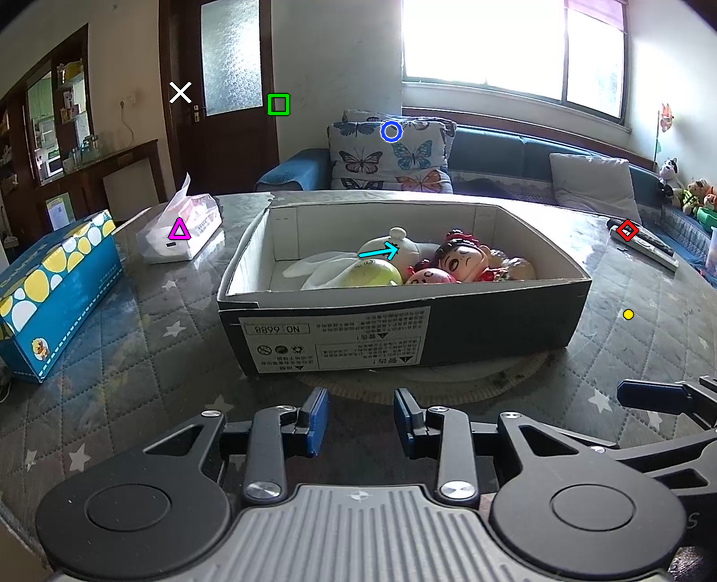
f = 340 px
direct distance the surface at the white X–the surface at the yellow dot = 267.9 centimeters
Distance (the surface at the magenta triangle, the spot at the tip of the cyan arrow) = 27.2 centimeters
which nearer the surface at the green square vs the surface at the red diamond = the surface at the red diamond
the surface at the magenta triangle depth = 36.7 centimeters
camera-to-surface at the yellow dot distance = 29.4 centimeters
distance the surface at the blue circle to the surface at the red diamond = 126.3 centimeters
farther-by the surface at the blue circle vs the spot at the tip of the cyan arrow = 114.9 centimeters
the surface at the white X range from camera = 173.6 centimeters
